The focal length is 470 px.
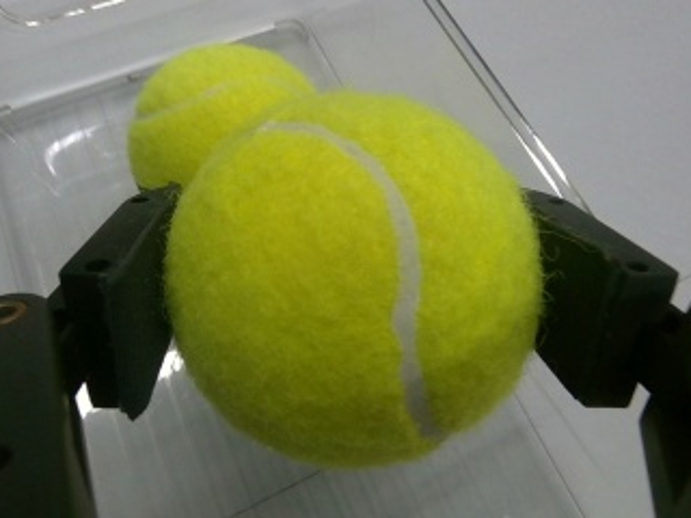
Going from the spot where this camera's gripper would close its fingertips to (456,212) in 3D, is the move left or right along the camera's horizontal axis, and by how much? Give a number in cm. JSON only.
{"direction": "right", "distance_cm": 2.1}

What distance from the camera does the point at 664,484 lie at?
7.2cm

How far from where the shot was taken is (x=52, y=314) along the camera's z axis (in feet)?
0.241

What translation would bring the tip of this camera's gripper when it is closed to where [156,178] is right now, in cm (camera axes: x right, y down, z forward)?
(-4.5, -1.6, 0.8)

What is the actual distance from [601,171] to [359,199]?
0.182m

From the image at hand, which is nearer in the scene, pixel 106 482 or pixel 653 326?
pixel 653 326

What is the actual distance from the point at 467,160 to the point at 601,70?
0.200 m

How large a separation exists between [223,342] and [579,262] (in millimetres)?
65

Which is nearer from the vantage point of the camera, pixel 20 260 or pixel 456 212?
pixel 456 212

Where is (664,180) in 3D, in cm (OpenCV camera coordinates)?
(14.0, -3.5, 21.6)

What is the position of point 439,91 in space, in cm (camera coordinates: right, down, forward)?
(4.3, -7.7, 21.8)

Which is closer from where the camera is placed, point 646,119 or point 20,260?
point 20,260

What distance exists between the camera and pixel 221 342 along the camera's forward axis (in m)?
0.077

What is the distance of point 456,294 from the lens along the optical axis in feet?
0.240

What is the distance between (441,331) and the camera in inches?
2.86

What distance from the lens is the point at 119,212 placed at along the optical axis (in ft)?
0.301

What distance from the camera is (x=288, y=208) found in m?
0.073

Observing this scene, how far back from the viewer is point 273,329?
0.236 ft

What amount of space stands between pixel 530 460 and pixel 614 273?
0.370 feet

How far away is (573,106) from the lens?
0.225 meters

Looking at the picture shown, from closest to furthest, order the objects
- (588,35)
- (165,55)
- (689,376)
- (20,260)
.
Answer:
(689,376), (20,260), (165,55), (588,35)

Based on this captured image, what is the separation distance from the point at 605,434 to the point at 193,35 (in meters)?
0.238

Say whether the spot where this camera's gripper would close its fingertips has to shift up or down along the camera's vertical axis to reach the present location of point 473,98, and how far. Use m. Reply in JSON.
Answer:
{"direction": "up", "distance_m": 0.069}

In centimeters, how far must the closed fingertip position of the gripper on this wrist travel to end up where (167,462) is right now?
10.1

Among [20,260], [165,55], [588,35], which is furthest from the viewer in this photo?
[588,35]

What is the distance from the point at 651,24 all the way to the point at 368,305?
0.871 ft

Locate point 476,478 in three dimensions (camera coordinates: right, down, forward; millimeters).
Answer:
(44, 75, 163)
